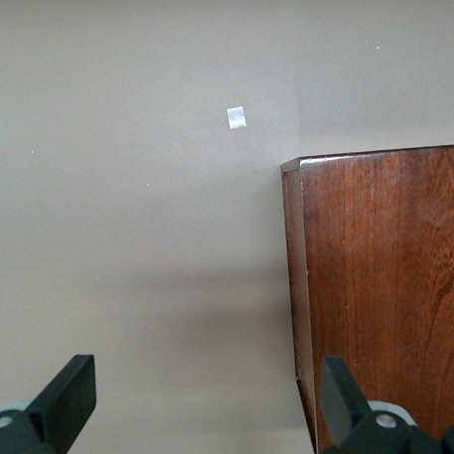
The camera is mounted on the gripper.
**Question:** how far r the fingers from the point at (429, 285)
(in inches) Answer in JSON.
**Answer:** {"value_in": 11.6}

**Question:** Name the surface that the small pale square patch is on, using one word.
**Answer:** Wall

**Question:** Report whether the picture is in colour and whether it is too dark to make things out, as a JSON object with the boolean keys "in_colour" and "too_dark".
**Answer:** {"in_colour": true, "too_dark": false}

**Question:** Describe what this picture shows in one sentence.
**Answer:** A reddish-brown wooden piece of furniture stands at the right in front of a plain greyish-beige wall with a small pale square patch on it, and two dark gripper fingers show at the bottom corners.

